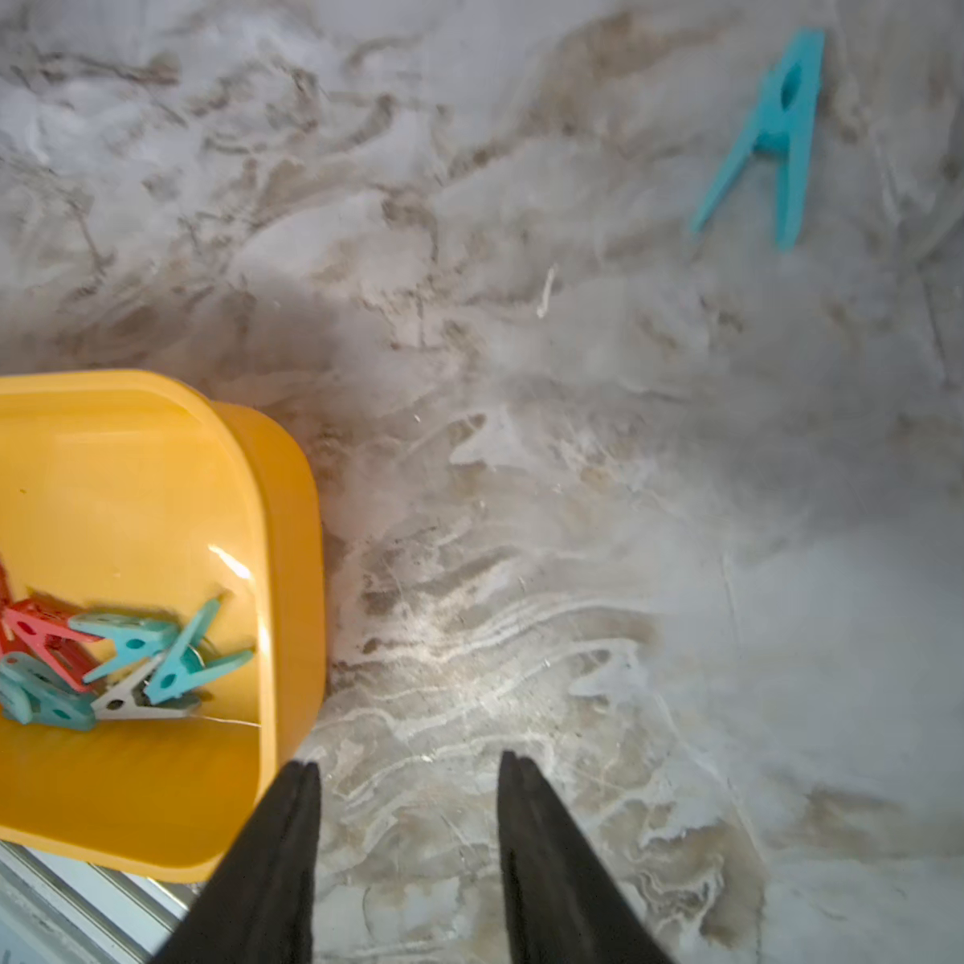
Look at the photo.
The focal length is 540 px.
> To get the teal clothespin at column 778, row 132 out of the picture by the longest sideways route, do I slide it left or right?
Left.
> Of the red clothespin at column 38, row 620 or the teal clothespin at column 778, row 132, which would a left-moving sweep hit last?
The red clothespin.
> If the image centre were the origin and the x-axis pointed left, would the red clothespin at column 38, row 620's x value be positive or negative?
Positive.
